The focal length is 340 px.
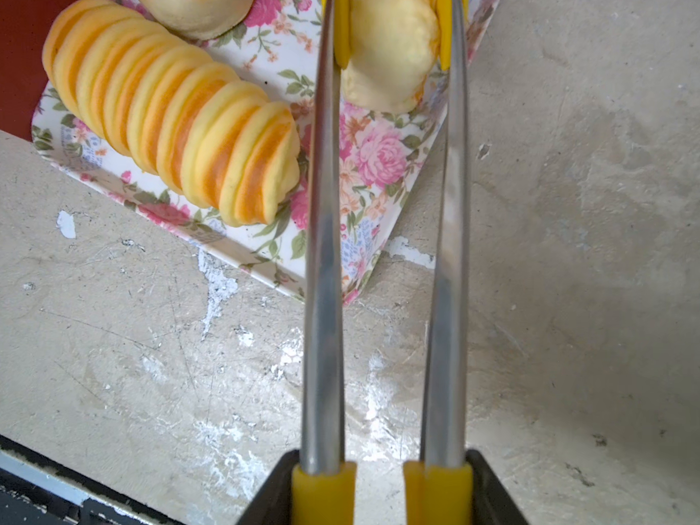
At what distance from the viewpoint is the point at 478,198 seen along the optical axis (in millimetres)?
192

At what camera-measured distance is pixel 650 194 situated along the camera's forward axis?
17.8 cm

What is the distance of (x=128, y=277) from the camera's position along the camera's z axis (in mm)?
220

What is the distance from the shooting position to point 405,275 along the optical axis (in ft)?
0.64

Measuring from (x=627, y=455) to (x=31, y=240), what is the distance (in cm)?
36.9

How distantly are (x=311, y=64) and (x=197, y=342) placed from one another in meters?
0.17

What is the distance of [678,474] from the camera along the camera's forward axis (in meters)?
0.17

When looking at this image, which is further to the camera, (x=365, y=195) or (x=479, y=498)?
(x=365, y=195)

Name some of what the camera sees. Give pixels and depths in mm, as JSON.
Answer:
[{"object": "small pale roll", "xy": [388, 48], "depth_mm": 139}, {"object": "long ridged loaf", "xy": [171, 127], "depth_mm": 172}]

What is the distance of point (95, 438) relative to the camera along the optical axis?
8.53 inches

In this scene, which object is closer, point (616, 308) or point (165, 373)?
point (616, 308)

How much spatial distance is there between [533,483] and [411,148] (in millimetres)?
187

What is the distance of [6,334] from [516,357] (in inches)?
12.10

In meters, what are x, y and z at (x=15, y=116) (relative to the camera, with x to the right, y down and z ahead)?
(-0.184, -0.075, 0.210)

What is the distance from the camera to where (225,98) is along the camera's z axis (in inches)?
6.70

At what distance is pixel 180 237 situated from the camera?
0.20 meters

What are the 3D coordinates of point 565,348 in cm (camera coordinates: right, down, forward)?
(12.0, 4.4, 17.9)

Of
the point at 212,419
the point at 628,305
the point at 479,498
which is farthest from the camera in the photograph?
the point at 212,419
